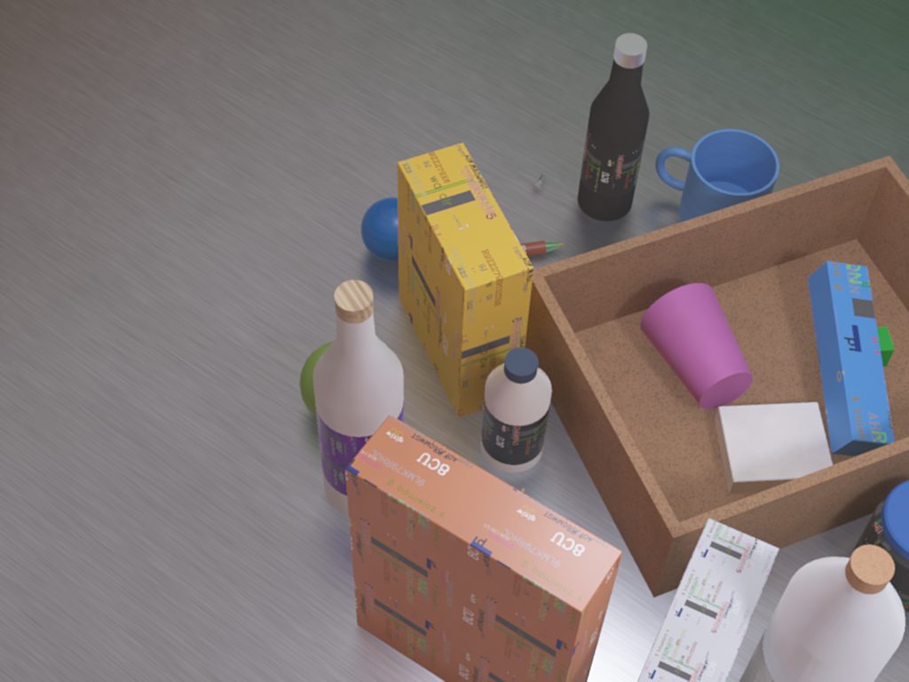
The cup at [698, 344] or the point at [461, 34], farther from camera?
the point at [461, 34]
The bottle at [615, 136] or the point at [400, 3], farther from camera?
the point at [400, 3]
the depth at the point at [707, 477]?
approx. 1.38 m
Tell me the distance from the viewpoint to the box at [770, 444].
approx. 1.38 m
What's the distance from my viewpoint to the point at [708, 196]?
approx. 1.49 m
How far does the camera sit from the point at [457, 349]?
approx. 1.33 m
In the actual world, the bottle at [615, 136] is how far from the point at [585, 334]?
approx. 0.20 m
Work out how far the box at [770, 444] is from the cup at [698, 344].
approx. 0.12 m
